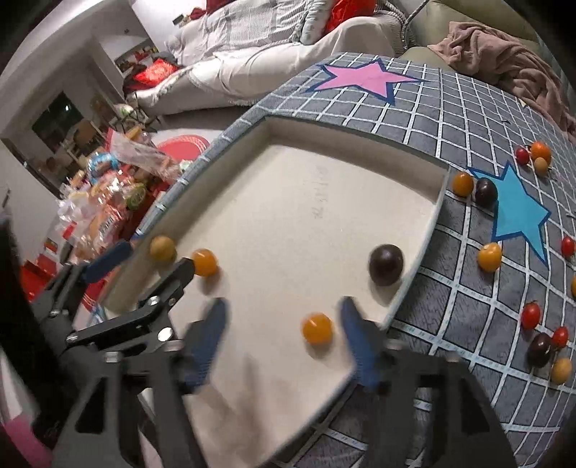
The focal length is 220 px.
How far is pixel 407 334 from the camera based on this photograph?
0.393ft

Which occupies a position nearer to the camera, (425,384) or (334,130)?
(425,384)

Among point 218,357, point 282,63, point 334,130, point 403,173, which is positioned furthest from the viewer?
point 282,63

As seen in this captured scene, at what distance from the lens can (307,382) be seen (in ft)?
0.407

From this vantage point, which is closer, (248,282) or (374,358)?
(374,358)

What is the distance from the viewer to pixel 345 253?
158 mm

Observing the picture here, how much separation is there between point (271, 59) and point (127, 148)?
2.677 ft

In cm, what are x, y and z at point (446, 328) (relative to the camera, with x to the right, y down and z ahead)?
(11.1, 5.6, 11.2)

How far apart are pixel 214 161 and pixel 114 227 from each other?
1.428 feet

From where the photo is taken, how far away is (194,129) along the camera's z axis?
5.177 feet

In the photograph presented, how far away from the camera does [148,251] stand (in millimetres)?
195

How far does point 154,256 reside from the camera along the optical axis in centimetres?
18.9

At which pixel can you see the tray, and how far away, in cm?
(345, 255), 15.7 cm

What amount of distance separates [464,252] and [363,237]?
0.287 feet

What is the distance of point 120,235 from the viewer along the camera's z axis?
0.472 m

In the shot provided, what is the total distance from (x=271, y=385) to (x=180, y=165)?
2.288 ft

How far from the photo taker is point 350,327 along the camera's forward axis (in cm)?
9.6

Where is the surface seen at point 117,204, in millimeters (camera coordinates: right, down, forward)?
(-455, -116, 478)
